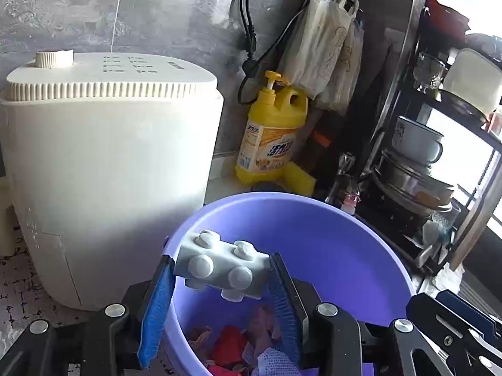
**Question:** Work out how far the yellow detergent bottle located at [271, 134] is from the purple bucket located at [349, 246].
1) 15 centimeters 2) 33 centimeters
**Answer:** 2

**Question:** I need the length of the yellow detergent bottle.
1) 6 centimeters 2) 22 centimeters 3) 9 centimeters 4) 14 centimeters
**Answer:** 2

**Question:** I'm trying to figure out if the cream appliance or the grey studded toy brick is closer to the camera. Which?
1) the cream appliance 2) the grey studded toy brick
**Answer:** 2

